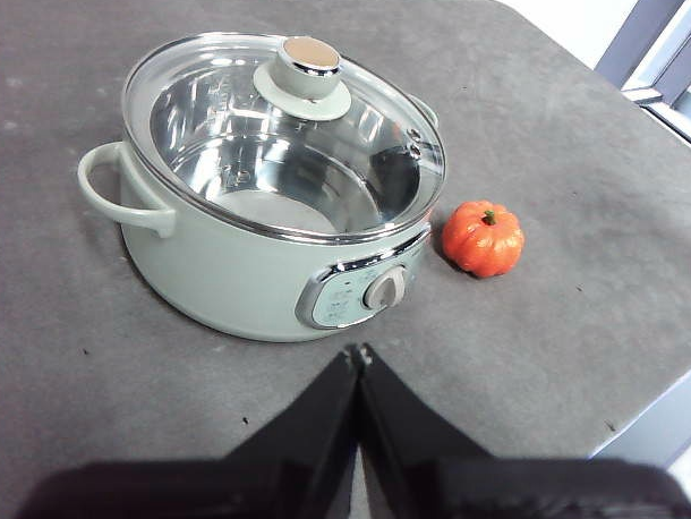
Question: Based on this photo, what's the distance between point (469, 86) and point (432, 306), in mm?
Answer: 477 millimeters.

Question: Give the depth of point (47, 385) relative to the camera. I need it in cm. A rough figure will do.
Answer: 35 centimeters.

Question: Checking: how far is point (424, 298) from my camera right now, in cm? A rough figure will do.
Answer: 50 centimeters.

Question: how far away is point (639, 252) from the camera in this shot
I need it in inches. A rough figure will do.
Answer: 25 inches.

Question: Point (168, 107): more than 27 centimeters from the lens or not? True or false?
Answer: True.

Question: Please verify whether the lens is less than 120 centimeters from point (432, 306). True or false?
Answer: True.

